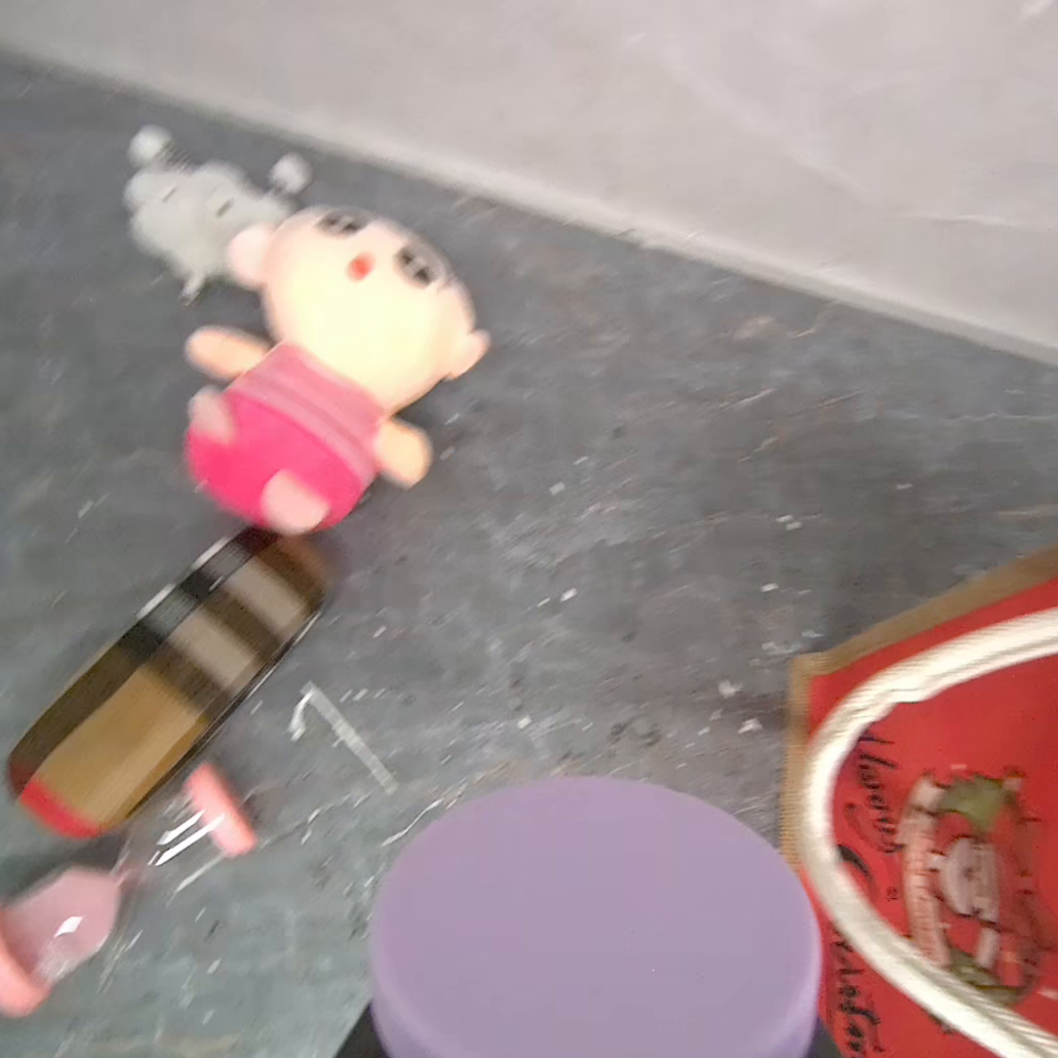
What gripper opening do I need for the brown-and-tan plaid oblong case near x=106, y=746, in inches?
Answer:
2.3 in
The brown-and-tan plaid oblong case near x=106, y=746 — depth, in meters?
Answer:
0.301 m
